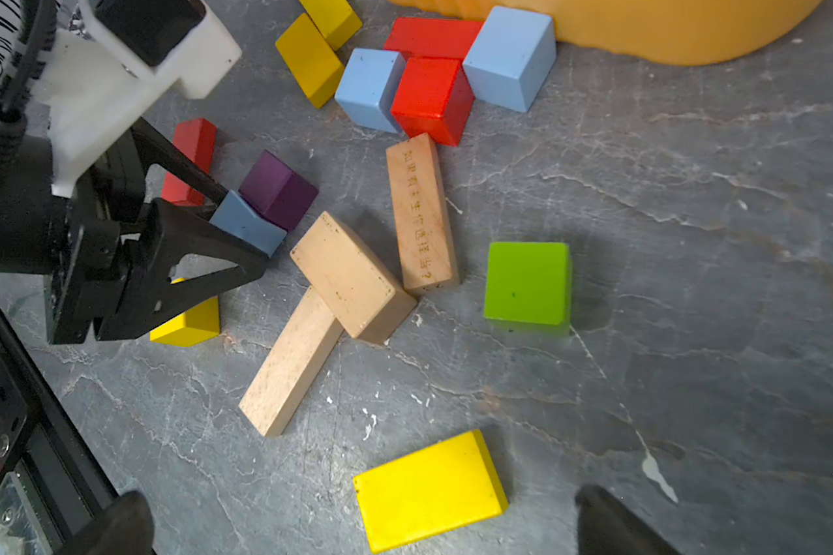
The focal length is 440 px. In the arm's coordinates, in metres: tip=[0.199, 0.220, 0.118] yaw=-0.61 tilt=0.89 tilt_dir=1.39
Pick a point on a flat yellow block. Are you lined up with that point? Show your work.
Flat yellow block: at (429, 492)
Spot straight below the gripper: (474, 468)
Offset right in the picture ≈ -0.020 m
Offset up in the picture ≈ -0.009 m
Picture right, in the arm's axes = (cos(yaw), sin(yaw)) = (cos(-0.61), sin(-0.61)) = (0.820, -0.573)
Picture up, in the arm's axes = (-sin(yaw), cos(yaw)) = (0.573, 0.820)
Move = offset right × picture right + offset up × picture up = -0.020 × (0.820, -0.573) + (-0.009) × (0.573, 0.820) = (-0.022, 0.004) m
New position = tip + move = (0.199, 0.220) + (-0.022, 0.004) = (0.177, 0.224) m
Distance to move = √((-0.022)² + 0.004²) = 0.022 m
Lined up (within 0.02 m)? 0.022 ≥ 0.02, so no
